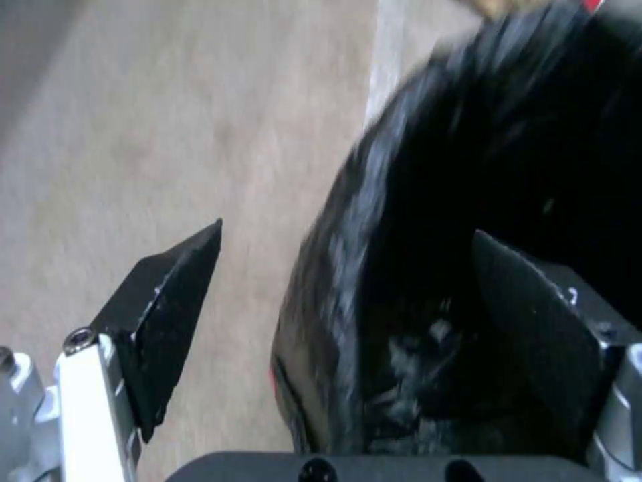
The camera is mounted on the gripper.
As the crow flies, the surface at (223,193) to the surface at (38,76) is 290 mm.
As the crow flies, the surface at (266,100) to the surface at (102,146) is 219 mm.
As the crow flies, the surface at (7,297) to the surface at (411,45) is 594 mm.
